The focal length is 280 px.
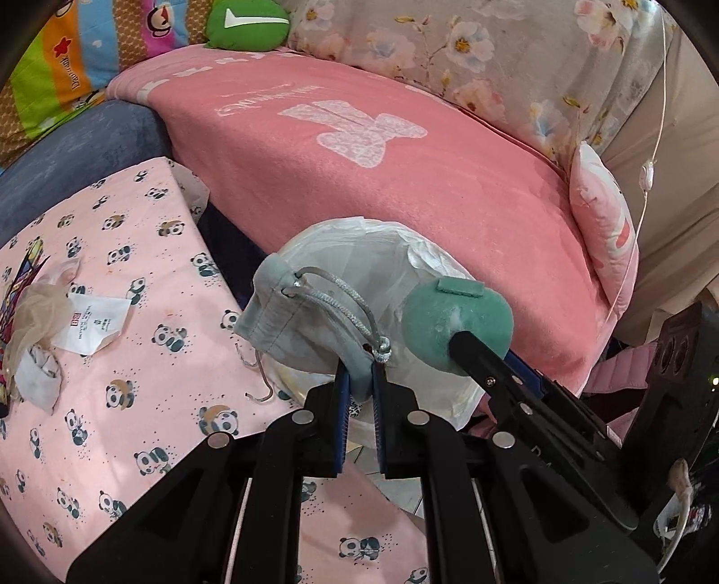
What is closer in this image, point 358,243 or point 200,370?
point 200,370

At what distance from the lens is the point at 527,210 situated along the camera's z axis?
0.45 metres

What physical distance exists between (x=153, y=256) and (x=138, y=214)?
0.291ft

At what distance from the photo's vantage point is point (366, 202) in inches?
13.96

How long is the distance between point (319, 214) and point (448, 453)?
1.245ft

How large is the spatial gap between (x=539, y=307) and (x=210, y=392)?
40.6 centimetres

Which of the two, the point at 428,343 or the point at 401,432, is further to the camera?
the point at 428,343

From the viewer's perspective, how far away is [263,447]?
0.06 m

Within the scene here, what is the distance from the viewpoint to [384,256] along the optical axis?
367 millimetres

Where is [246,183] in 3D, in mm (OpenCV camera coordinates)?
(-201, -191, 434)

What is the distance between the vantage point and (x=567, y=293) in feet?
1.20

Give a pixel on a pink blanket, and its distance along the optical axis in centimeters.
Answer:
[405,189], 36.5 centimeters

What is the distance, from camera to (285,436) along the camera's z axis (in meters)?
0.07

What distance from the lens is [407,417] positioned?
0.08m

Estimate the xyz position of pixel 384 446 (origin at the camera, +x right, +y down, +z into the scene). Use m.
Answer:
(0.007, 0.044, 0.070)

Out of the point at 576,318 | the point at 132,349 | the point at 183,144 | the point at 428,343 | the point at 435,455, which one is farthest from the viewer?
the point at 183,144

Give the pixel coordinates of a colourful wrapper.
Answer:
(20, 288)

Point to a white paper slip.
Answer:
(97, 326)

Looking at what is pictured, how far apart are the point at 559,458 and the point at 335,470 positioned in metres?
0.08

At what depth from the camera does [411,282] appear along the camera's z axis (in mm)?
375
